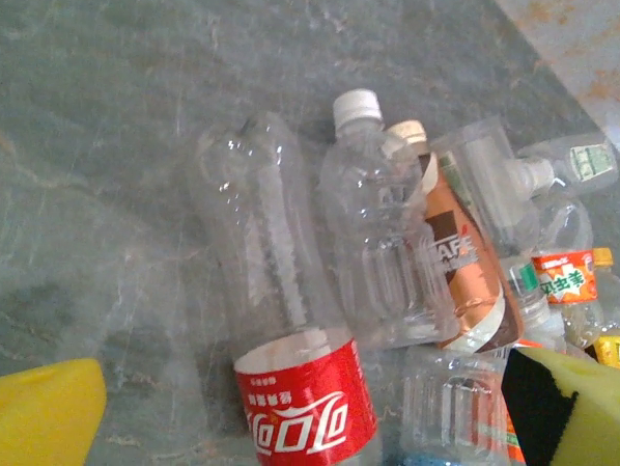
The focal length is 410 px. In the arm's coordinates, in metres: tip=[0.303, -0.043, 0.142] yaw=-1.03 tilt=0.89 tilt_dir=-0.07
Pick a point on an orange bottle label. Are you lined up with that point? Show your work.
Orange bottle label: pixel (567, 279)
Spot straight below the gripper: (151, 343)
Error right in the image ≈ 0.322 m
Error up in the image ≈ 0.039 m
Image right, in the arm's axes = (cos(yaw), sin(yaw)) = (cos(-1.03), sin(-1.03)) = (0.515, -0.857)
Image up, in the arm's axes = (-sin(yaw), cos(yaw)) = (0.857, 0.515)
Move = error right × image right + error up × image up = 0.322 × (0.515, -0.857) + 0.039 × (0.857, 0.515) = (0.199, -0.256) m
Goal = tip + move = (0.303, -0.043) + (0.199, -0.256) = (0.502, -0.299) m
Length of the move = √(0.199² + (-0.256)²) = 0.324 m
Lined up (within 0.02 m)? 0.324 ≥ 0.02, so no
